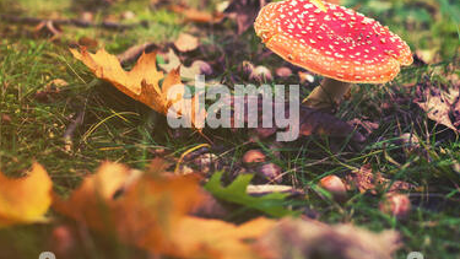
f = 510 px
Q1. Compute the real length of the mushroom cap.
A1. 10.5cm.

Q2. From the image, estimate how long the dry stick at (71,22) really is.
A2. 13.8cm.

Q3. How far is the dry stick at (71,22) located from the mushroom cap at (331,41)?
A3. 27.9cm.

